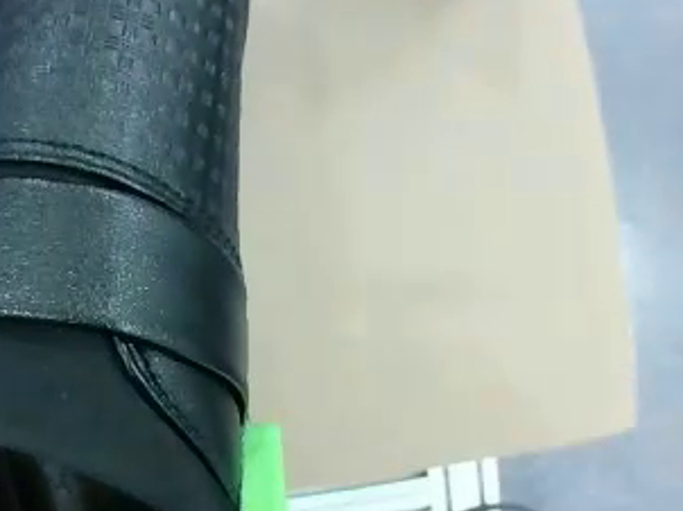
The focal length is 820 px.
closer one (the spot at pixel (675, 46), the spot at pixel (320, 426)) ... The spot at pixel (320, 426)
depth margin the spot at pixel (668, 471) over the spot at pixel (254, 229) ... 100.6 cm
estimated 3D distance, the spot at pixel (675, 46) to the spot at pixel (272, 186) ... 138.3 cm
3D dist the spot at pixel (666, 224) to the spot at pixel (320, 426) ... 125.3 cm
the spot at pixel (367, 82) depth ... 54.3 cm
